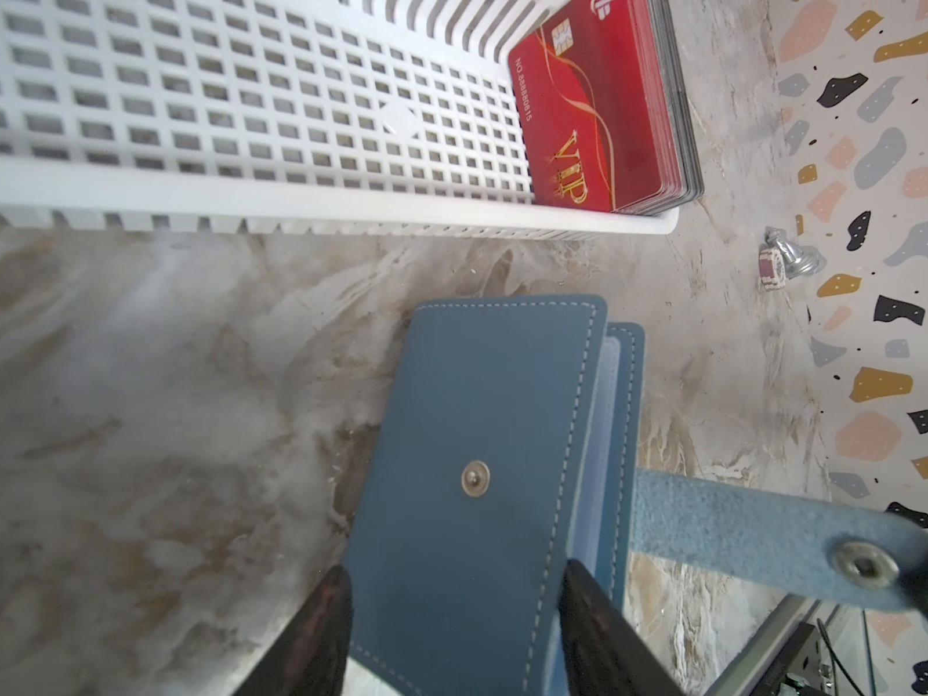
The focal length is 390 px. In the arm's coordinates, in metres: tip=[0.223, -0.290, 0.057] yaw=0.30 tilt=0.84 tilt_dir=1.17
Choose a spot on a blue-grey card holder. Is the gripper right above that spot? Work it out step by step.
Blue-grey card holder: at (516, 392)
Going straight down, the gripper lands at: (450, 592)
Gap right in the image ≈ 0.018 m
Gap up in the image ≈ 0.045 m
Image right, in the arm's axes = (cos(yaw), sin(yaw)) = (cos(0.30), sin(0.30)) = (0.955, 0.296)
Image up, in the arm's axes = (-sin(yaw), cos(yaw)) = (-0.296, 0.955)
Move = gap right × image right + gap up × image up = 0.018 × (0.955, 0.296) + 0.045 × (-0.296, 0.955) = (0.004, 0.048) m
Goal = tip + move = (0.223, -0.290) + (0.004, 0.048) = (0.227, -0.242) m
Distance to move = √(0.004² + 0.048²) = 0.048 m
Lined up (within 0.02 m)? 0.048 ≥ 0.02, so no
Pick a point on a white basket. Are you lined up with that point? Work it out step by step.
White basket: at (342, 117)
Going straight down, the gripper lands at: (450, 592)
Gap right in the image ≈ -0.016 m
Gap up in the image ≈ 0.139 m
Image right, in the arm's axes = (cos(yaw), sin(yaw)) = (cos(0.30), sin(0.30)) = (0.955, 0.296)
Image up, in the arm's axes = (-sin(yaw), cos(yaw)) = (-0.296, 0.955)
Move = gap right × image right + gap up × image up = -0.016 × (0.955, 0.296) + 0.139 × (-0.296, 0.955) = (-0.056, 0.128) m
Goal = tip + move = (0.223, -0.290) + (-0.056, 0.128) = (0.167, -0.162) m
Distance to move = √((-0.056)² + 0.128²) = 0.140 m
Lined up (within 0.02 m)? 0.140 ≥ 0.02, so no
